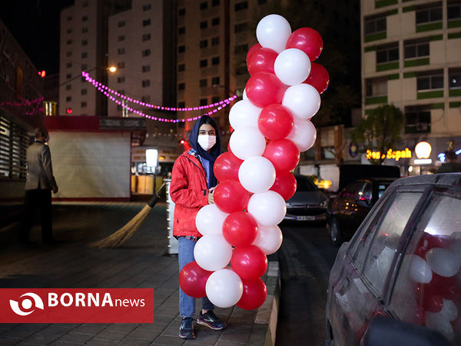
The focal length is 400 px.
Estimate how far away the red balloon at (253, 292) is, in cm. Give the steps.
Edges: (251, 280), (251, 310)
Physical size ≈ 25.3 cm
Size in the image = 310 − 280 = 30 px
Depth = focal length × physical size ÷ size in the image = 400 × 25.3 ÷ 30 = 337.3 cm
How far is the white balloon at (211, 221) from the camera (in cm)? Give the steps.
Edges: (196, 215), (227, 215)
Physical size ≈ 26.6 cm
Size in the image = 227 − 196 = 31 px
Depth = focal length × physical size ÷ size in the image = 400 × 26.6 ÷ 31 = 343.2 cm
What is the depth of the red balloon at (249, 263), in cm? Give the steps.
Edges: (230, 263), (267, 263)
Physical size ≈ 31.1 cm
Size in the image = 267 − 230 = 37 px
Depth = focal length × physical size ÷ size in the image = 400 × 31.1 ÷ 37 = 336.2 cm
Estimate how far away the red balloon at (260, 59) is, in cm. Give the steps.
Edges: (247, 60), (275, 60)
Physical size ≈ 25.1 cm
Size in the image = 275 − 247 = 28 px
Depth = focal length × physical size ÷ size in the image = 400 × 25.1 ÷ 28 = 358.6 cm
